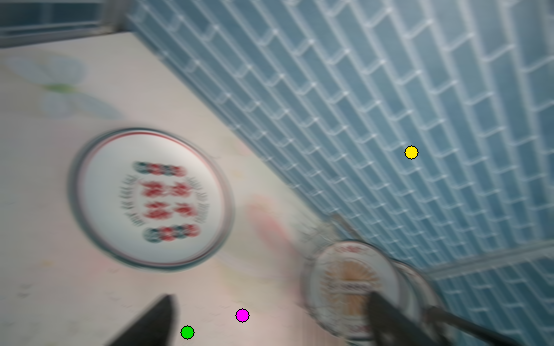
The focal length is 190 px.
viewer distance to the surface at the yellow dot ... 495 mm
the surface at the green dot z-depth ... 234 mm
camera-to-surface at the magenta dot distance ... 296 mm
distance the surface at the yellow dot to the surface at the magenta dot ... 521 mm
